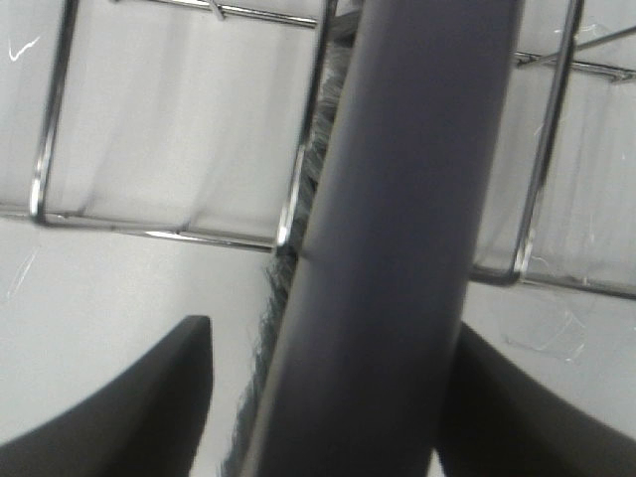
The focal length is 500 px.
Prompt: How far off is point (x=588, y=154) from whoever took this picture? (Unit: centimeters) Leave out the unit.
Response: 19.2

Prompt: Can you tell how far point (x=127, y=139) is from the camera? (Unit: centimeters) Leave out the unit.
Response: 18.4

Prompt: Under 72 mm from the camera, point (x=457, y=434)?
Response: no

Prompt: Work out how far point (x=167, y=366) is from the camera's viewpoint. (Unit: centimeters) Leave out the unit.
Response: 9.0

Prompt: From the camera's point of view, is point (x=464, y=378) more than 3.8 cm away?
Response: yes

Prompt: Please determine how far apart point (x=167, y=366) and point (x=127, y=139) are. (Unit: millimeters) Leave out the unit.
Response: 117

